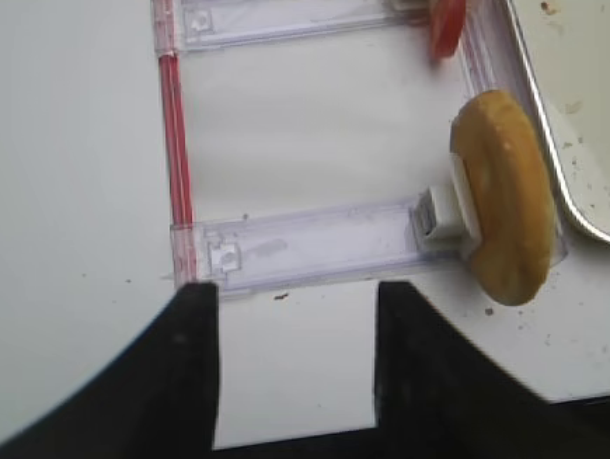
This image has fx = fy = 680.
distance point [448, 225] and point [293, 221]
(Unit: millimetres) 82 millimetres
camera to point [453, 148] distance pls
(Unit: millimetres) 318 millimetres
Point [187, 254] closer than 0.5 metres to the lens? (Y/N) Y
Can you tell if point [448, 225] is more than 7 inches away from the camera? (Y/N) Y
